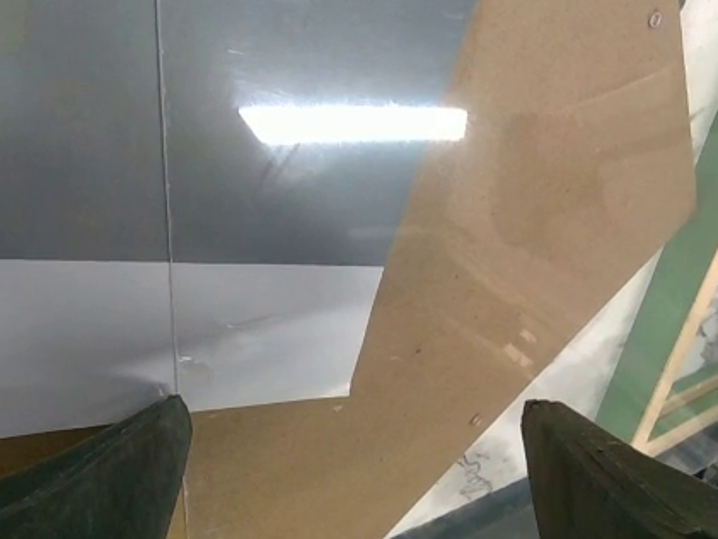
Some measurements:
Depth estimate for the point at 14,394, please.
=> 0.127 m.
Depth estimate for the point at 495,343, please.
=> 0.212 m.
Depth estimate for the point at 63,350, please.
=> 0.129 m.
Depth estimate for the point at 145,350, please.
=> 0.139 m.
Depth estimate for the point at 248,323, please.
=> 0.151 m.
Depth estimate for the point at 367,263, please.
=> 0.164 m.
